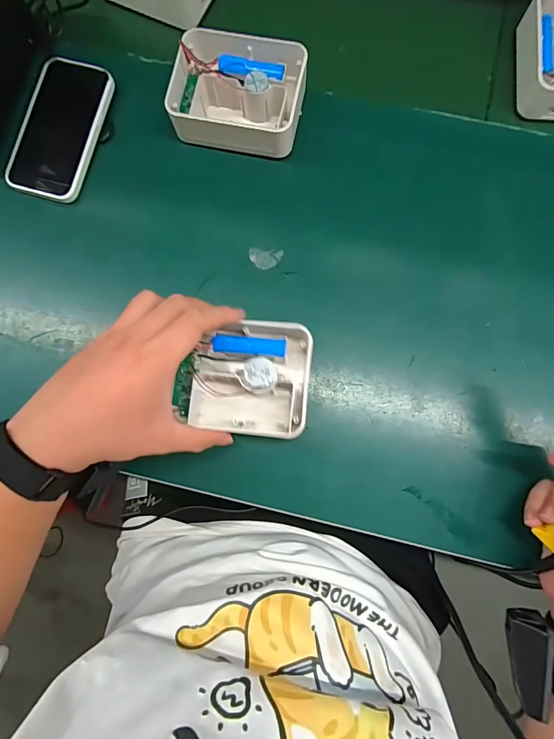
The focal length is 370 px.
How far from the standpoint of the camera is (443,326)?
369 millimetres

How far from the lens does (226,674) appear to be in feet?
0.874

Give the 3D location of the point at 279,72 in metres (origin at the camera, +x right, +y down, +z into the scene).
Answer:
(0.002, -0.301, 0.379)

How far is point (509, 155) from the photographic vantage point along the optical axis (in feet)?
1.287

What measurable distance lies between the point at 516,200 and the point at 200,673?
0.513 metres

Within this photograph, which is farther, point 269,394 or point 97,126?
point 97,126

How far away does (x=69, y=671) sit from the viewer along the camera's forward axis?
270 millimetres

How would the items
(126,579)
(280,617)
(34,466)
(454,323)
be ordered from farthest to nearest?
(126,579) > (454,323) > (280,617) > (34,466)

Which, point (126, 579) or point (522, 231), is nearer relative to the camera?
point (522, 231)

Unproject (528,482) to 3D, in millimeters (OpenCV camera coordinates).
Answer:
(234, 105, 349)

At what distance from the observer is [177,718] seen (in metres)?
0.229

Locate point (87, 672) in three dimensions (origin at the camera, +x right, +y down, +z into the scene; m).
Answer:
(-0.137, 0.219, 0.270)

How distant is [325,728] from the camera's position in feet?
0.792

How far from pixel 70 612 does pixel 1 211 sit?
1.112 m

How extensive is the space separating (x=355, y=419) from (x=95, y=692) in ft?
0.931

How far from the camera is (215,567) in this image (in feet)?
1.326

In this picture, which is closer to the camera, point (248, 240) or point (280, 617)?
point (280, 617)

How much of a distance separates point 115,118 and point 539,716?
2.196 ft

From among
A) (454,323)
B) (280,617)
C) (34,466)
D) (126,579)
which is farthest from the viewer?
(126,579)

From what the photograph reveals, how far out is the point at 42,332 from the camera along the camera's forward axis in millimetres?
376

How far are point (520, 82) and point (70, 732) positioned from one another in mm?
687

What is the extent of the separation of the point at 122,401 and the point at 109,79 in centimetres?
36.0

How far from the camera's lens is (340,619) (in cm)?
34.2
